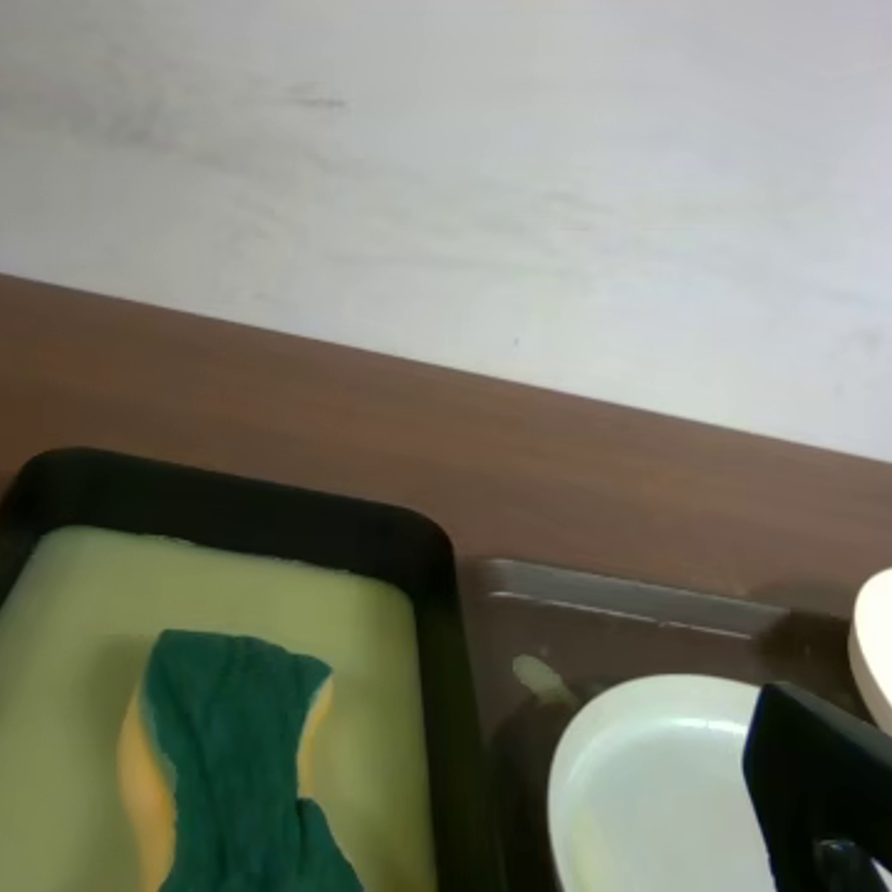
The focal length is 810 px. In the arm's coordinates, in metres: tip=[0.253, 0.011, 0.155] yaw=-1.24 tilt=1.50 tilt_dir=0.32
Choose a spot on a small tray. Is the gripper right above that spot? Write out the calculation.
Small tray: pixel (578, 633)
Spot straight below the gripper: below the picture
Offset right in the picture: about 0.148 m
Offset up in the picture: about 0.228 m
Picture right, in the arm's axes = (cos(yaw), sin(yaw)) = (cos(-1.24), sin(-1.24)) = (0.325, -0.946)
Picture up, in the arm's axes = (-sin(yaw), cos(yaw)) = (0.946, 0.325)
Move = offset right * picture right + offset up * picture up = 0.148 * (0.325, -0.946) + 0.228 * (0.946, 0.325) = (0.264, -0.066) m
Target = tip + move = (0.253, 0.011) + (0.264, -0.066) = (0.517, -0.055) m
Distance to move = sqrt(0.264^2 + (-0.066)^2) = 0.272 m
Lined up (within 0.02 m)? 0.272 >= 0.02, so no
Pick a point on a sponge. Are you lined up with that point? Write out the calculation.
Sponge: pixel (231, 704)
Spot straight below the gripper: below the picture
Offset right in the picture: about -0.012 m
Offset up in the picture: about 0.123 m
Picture right, in the arm's axes = (cos(yaw), sin(yaw)) = (cos(-1.24), sin(-1.24)) = (0.325, -0.946)
Picture up, in the arm's axes = (-sin(yaw), cos(yaw)) = (0.946, 0.325)
Move = offset right * picture right + offset up * picture up = -0.012 * (0.325, -0.946) + 0.123 * (0.946, 0.325) = (0.112, 0.051) m
Target = tip + move = (0.253, 0.011) + (0.112, 0.051) = (0.365, 0.062) m
Distance to move = sqrt(0.112^2 + 0.051^2) = 0.123 m
Lined up (within 0.02 m)? 0.123 >= 0.02, so no
